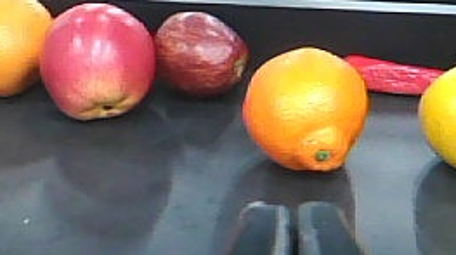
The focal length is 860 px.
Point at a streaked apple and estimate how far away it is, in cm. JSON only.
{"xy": [99, 51], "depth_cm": 67.7}
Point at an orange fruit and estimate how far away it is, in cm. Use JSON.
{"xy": [304, 108], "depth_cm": 60.7}
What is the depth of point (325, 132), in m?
0.610
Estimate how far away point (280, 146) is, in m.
0.617
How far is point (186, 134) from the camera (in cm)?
69.9
